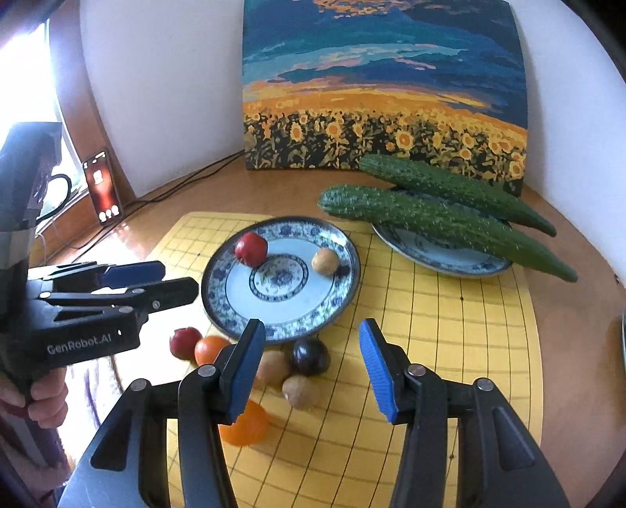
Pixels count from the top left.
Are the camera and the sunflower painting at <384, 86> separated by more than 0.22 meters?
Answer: Yes.
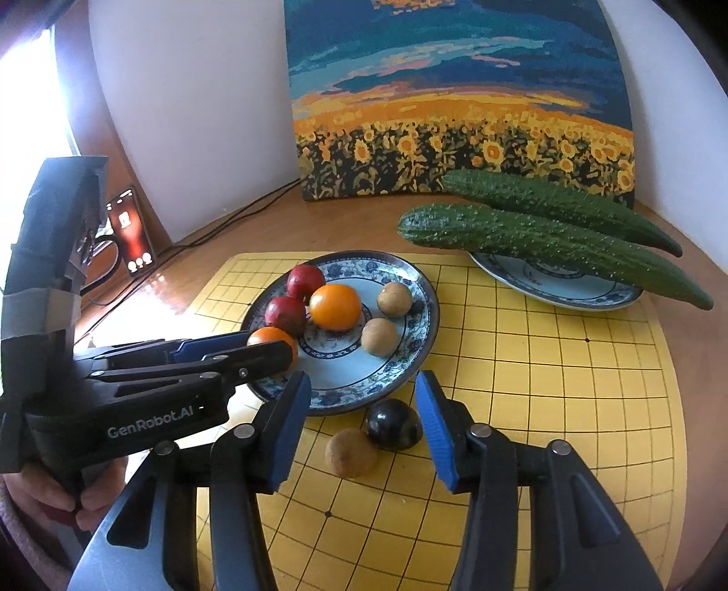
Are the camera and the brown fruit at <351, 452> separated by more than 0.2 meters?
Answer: No.
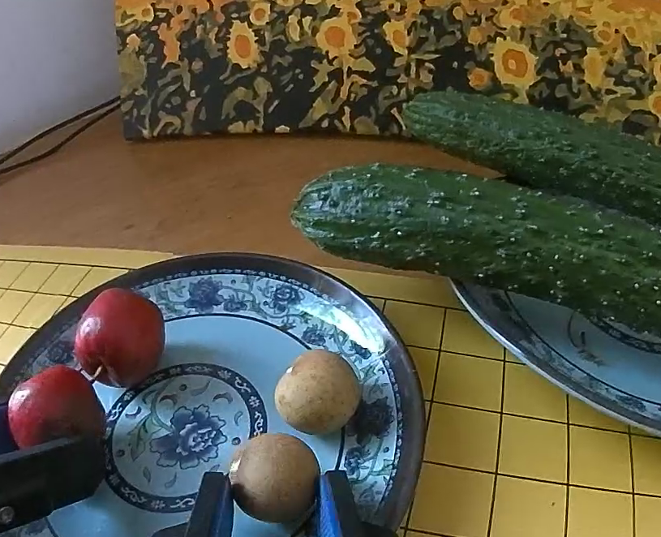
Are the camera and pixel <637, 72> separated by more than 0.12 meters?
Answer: Yes.
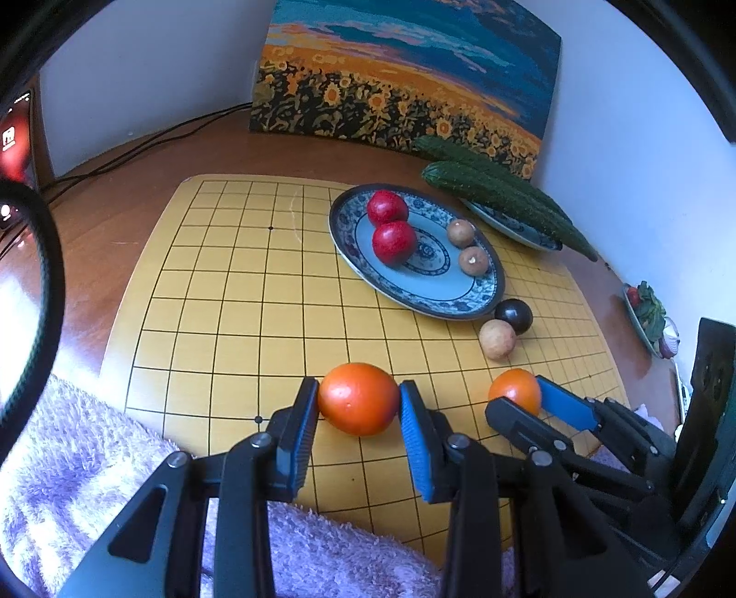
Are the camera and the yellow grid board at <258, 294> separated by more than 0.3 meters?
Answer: No.
